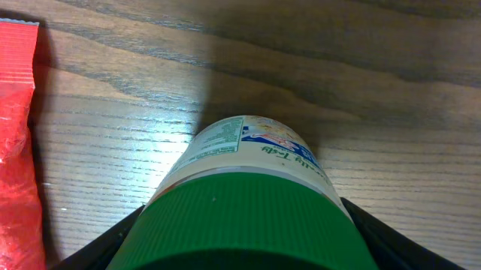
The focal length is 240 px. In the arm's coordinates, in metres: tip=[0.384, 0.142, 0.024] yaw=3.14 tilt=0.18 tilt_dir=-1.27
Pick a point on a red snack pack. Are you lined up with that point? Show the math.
Red snack pack: at (22, 256)
Going straight down, the gripper lands at: (241, 183)
Gap right in the image ≈ -0.116 m
Gap up in the image ≈ -0.038 m
Image right, in the arm's axes = (cos(yaw), sin(yaw)) = (cos(3.14), sin(3.14)) = (-1.000, 0.002)
Image up, in the arm's axes = (-sin(yaw), cos(yaw)) = (-0.002, -1.000)
Move = gap right * image right + gap up * image up = -0.116 * (-1.000, 0.002) + (-0.038) * (-0.002, -1.000) = (0.116, 0.038) m
New position = tip + move = (0.384, 0.142) + (0.116, 0.038) = (0.500, 0.180) m
Distance to move = sqrt(0.116^2 + 0.038^2) = 0.122 m
Lined up (within 0.02 m)? 0.122 >= 0.02, so no
